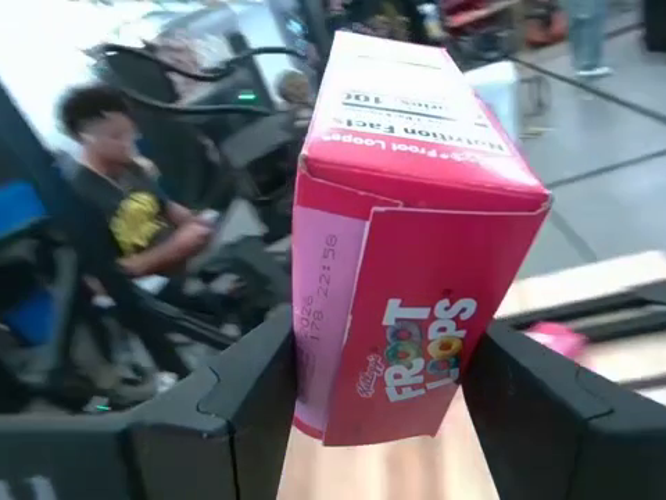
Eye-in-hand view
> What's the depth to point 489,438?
around 85 millimeters
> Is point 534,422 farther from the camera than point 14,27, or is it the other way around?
point 14,27
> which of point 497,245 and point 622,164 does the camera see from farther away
point 622,164
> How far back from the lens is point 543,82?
around 4573 millimeters
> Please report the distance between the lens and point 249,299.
around 354 millimeters
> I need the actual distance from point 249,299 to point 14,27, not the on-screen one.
around 3641 millimeters
